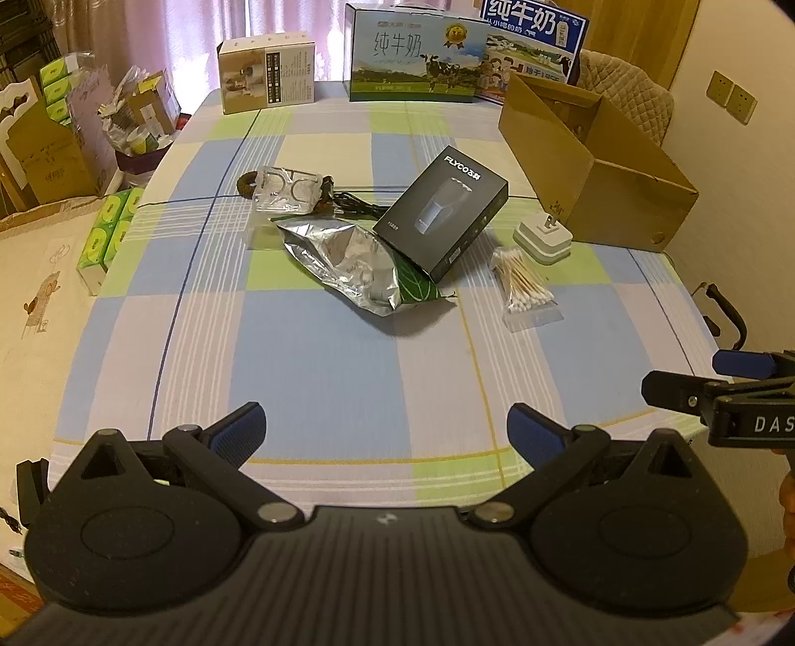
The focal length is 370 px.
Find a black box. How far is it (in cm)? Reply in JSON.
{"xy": [456, 196], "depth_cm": 35.3}
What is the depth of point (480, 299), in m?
0.386
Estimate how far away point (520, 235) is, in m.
0.436
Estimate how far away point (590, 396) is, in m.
0.325
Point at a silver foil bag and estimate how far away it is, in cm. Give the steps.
Pixel: (338, 252)
Edge pixels: (335, 289), (376, 237)
Apparent span = sqrt((376 - 335)^2 + (289 - 237)^2) = 66 px
Real span ≈ 6.4 cm
Distance = focal length * real span / apparent span = 370 * 6.4 / 66 = 35.9 cm
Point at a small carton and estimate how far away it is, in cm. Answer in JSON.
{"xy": [269, 70], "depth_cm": 56.1}
